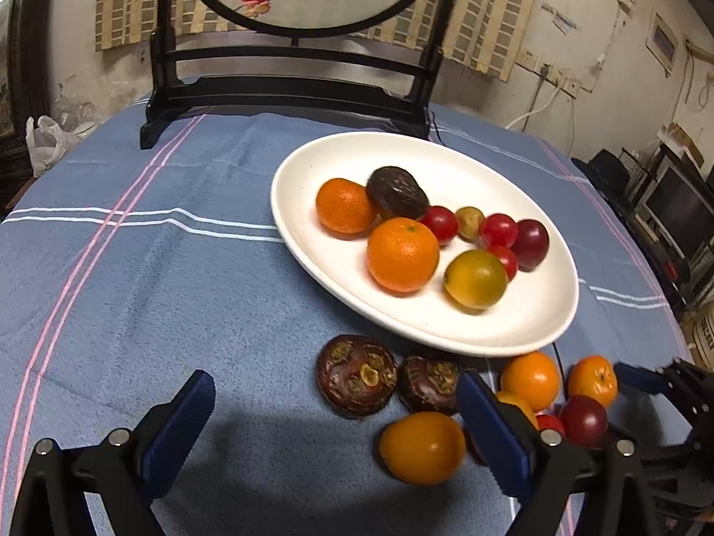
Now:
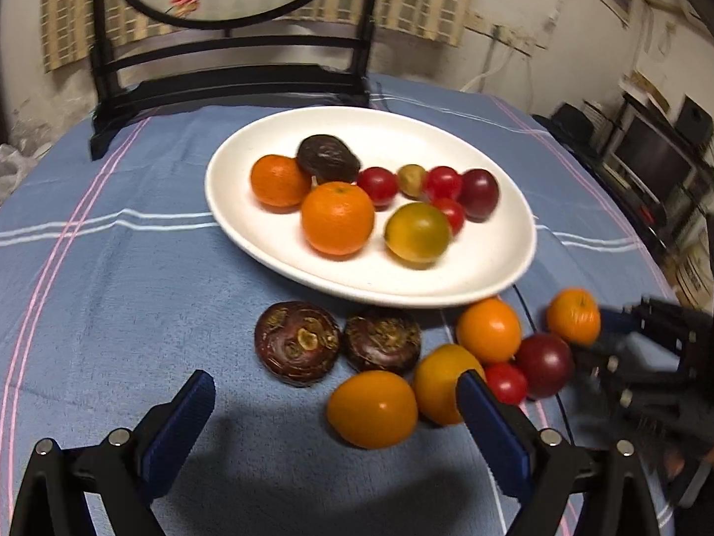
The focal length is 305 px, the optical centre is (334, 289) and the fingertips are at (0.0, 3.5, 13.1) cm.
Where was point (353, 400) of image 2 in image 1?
[405, 437]
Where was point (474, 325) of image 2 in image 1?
[518, 375]
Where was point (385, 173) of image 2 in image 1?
[447, 214]
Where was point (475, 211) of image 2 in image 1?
[525, 261]
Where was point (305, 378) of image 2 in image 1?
[362, 412]
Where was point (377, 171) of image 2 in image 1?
[440, 211]
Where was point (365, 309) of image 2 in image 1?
[421, 350]
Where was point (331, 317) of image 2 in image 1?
[391, 355]
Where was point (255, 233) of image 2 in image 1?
[318, 256]
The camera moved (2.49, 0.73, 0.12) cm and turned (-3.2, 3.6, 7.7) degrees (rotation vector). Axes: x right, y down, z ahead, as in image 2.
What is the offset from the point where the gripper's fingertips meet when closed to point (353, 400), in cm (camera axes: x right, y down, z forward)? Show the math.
Same point in image 1: (405, 437)
Lens distortion: too large to triangulate
Depth by eye ≈ 11.7 cm
Right of the camera ≈ 0.7 cm
Down from the camera ≈ 4.5 cm
Offset = (right, down, depth) − fingertips = (0.7, 4.5, 11.7) − (0.0, 3.5, 13.1) = (0.7, 1.0, -1.4) cm
Would closing now pinch that exact spot? yes
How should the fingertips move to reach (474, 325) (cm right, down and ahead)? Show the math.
Same point in image 1: (518, 375)
Lens distortion: too large to triangulate
Depth by eye ≈ 14.9 cm
Right of the camera ≈ 7.4 cm
Down from the camera ≈ 1.9 cm
Offset = (right, down, depth) − fingertips = (7.4, 1.9, 14.9) − (0.0, 3.5, 13.1) = (7.4, -1.6, 1.8) cm
Would closing now pinch that exact spot? no
